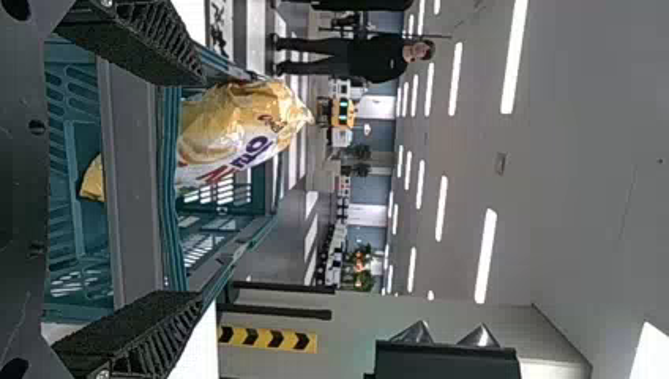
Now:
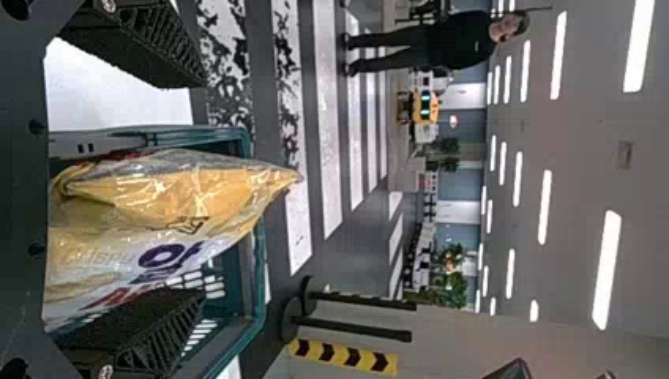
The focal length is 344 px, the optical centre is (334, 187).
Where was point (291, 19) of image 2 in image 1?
[226, 13]
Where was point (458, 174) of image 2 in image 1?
[368, 179]
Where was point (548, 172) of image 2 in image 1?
[444, 179]
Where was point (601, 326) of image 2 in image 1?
[480, 301]
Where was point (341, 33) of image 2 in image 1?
[270, 33]
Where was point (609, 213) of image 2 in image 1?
[488, 211]
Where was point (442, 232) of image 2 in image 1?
[353, 234]
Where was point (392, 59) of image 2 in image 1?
[315, 65]
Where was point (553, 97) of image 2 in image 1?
[450, 113]
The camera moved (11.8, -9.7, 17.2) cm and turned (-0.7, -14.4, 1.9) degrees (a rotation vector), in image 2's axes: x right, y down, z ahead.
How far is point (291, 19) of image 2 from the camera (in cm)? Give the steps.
Same point in image 1: (226, 13)
Lens distortion: small
Corrected for the turn = (226, 13) rotated by (0.7, 14.4, -1.9) degrees = (310, 18)
Disparity in x = 310 - 291 = 19 px
Pixels from centre = 310 - 334 = -24 px
Depth = (focal length × move right - pixels from centre × move ahead) / disparity = (344 × 11.8 - (-24) × 17.2) / 19 = (4059.2 - (-412.8)) / 19 = 4472 / 19 = 235.4 cm
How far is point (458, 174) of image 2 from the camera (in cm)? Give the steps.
Same point in image 1: (368, 179)
Lens distortion: small
Corrected for the turn = (368, 179) rotated by (0.7, 14.4, -1.9) degrees = (459, 171)
Disparity in y = 171 - 174 = -3 px, too small to triangulate
Depth by eye ≈ 1239.2 cm
